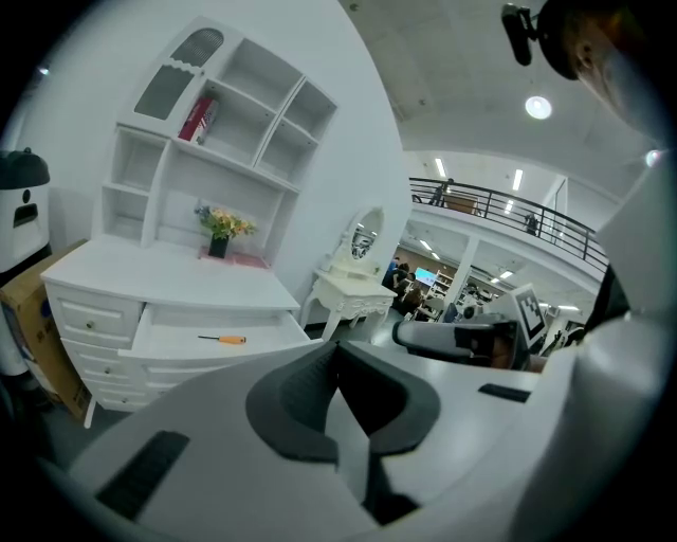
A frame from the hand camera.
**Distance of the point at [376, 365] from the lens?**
around 7.4 centimetres

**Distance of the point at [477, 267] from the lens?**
around 443.9 centimetres

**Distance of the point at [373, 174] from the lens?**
around 151.2 centimetres

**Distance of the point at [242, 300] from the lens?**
around 55.9 centimetres

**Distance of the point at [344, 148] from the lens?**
around 116.7 centimetres

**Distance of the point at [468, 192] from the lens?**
around 352.1 centimetres

